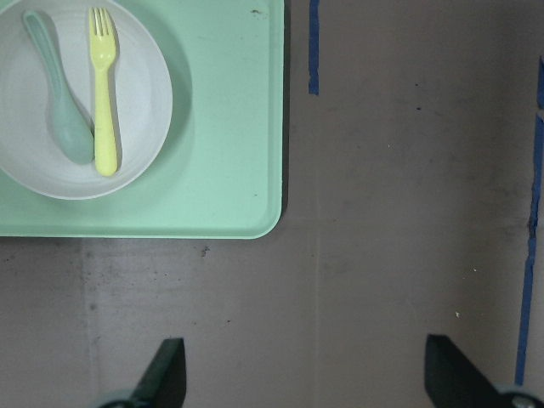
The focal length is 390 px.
**Which direction, right or left, would a camera pan that heads away from the fork near x=100, y=27?
[A] left
[B] right**
[B]

**Taking leftward in the camera view as positive, is the sideways position of the fork near x=100, y=27 minus that of the gripper positive or negative?
[A] negative
[B] positive**
[B]

**Because of the plate near x=32, y=159, which side of the frame is the safe lane, right or left?
[A] left
[B] right**
[B]

